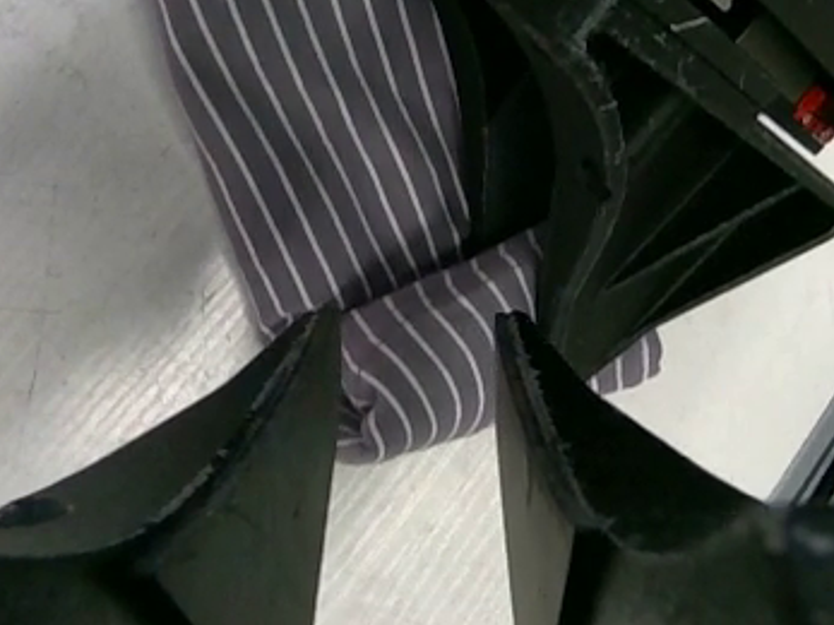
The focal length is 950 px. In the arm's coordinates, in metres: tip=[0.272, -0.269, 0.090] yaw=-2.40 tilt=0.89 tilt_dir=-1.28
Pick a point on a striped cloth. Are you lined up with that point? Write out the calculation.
Striped cloth: pixel (304, 49)
Going straight down, the gripper lands at: (284, 261)
Gap right in the picture ≈ 0.004 m
Gap up in the picture ≈ 0.046 m
Picture right, in the arm's axes = (cos(yaw), sin(yaw)) = (cos(-2.40), sin(-2.40)) = (-0.737, -0.675)
Picture up, in the arm's axes = (-sin(yaw), cos(yaw)) = (0.675, -0.737)
Move = gap right · picture right + gap up · picture up = 0.004 · (-0.737, -0.675) + 0.046 · (0.675, -0.737) = (0.028, -0.037) m
New position = tip + move = (0.272, -0.269) + (0.028, -0.037) = (0.300, -0.306) m
Distance to move = √(0.028² + (-0.037)²) = 0.046 m
Lined up (within 0.02 m)? 0.046 ≥ 0.02, so no
